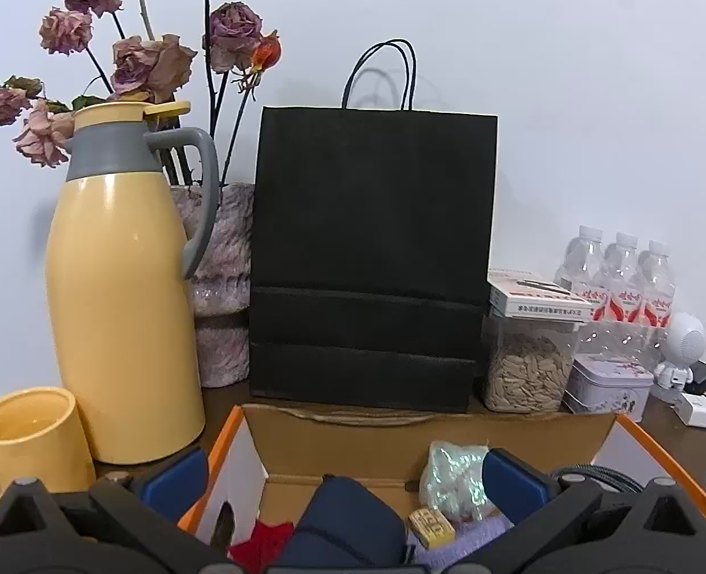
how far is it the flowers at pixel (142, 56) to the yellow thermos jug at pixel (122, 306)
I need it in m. 0.231 m
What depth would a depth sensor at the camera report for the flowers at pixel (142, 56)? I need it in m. 0.312 m
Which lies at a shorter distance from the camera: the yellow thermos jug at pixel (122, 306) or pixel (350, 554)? Pixel (350, 554)
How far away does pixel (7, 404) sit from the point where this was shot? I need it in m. 0.259 m
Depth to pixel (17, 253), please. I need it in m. 0.581 m
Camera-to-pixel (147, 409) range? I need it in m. 0.317 m
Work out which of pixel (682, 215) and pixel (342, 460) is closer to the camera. Pixel (342, 460)
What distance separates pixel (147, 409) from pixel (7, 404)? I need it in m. 0.135 m
